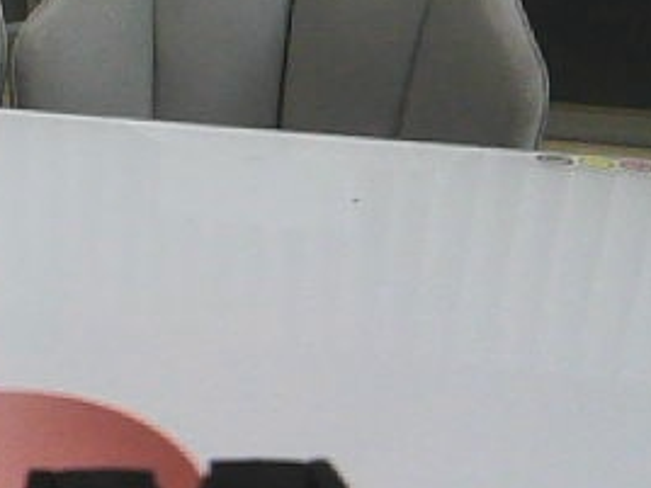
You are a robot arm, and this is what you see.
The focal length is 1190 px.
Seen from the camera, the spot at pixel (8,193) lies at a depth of 73.2 centimetres.
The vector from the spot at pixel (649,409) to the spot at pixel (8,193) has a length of 39.6 centimetres.
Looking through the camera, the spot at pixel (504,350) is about 60.5 centimetres away.
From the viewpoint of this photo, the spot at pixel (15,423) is 40.5 centimetres away.
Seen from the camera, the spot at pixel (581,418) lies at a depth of 55.1 centimetres.
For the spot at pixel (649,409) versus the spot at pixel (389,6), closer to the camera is the spot at pixel (649,409).
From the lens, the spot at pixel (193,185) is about 77.4 centimetres away.
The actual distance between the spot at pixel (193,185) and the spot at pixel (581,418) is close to 32.0 centimetres.
